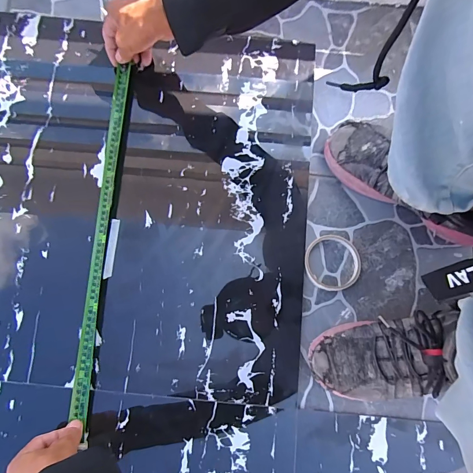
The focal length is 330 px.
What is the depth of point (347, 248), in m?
0.494
